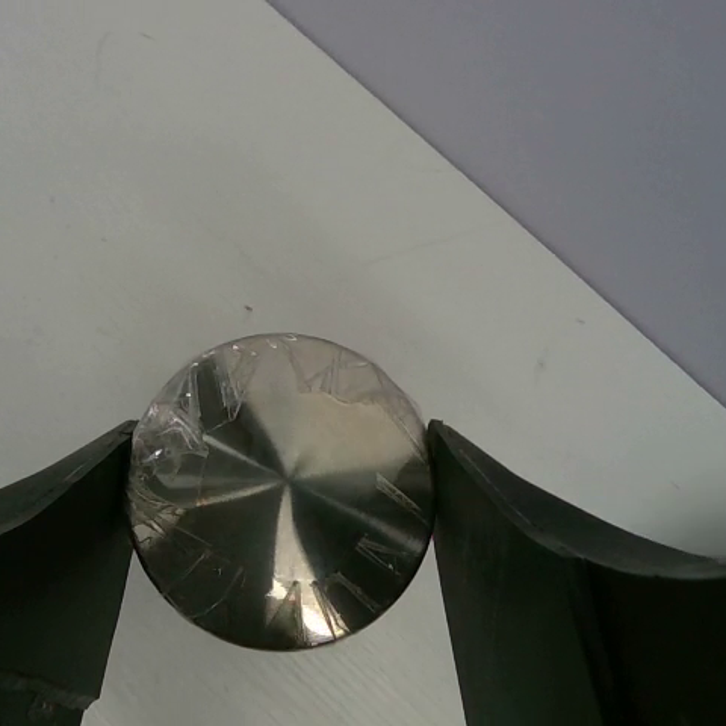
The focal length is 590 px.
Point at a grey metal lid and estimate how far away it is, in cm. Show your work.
Pixel: (280, 492)
Edges: (281, 335), (281, 649)
Apparent span = 649 - 335 = 314 px
Physical span ≈ 6.7 cm
Depth = focal length · physical span / apparent span = 590 · 6.7 / 314 = 12.6 cm
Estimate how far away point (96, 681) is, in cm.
11.5
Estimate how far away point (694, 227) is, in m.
0.303
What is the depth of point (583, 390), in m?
0.362
